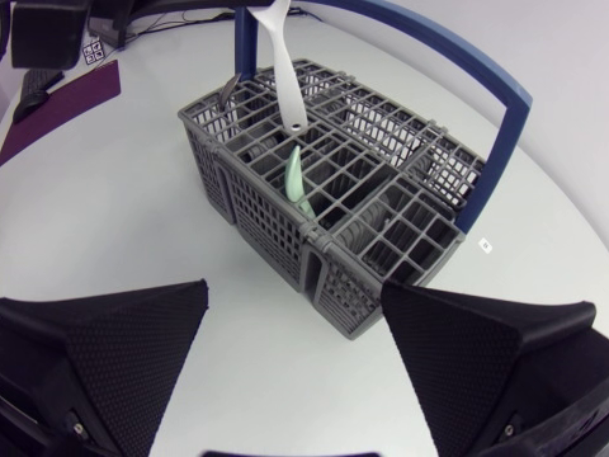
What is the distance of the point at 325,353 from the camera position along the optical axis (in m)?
0.23

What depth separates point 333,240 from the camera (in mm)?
156

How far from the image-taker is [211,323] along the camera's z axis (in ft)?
0.78

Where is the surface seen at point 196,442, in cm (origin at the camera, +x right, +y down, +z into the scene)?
(-8.7, 17.8, 17.7)

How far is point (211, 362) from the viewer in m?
0.22

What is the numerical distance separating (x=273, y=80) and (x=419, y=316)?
0.23 m

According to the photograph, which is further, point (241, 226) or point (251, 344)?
point (241, 226)

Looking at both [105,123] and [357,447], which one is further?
[105,123]

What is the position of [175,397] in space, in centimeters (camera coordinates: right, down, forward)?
(-10.7, 14.5, 19.6)

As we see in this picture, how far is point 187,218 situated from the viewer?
11.55 inches

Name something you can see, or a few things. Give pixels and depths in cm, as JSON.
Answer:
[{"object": "white utensil", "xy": [286, 64], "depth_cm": 14.8}]

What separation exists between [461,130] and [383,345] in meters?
0.37

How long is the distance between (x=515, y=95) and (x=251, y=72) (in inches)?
8.32

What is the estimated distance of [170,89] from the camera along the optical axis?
442 millimetres

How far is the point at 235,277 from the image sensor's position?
262 millimetres

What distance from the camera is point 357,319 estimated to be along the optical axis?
19.3cm

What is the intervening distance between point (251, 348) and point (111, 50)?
90.3 centimetres
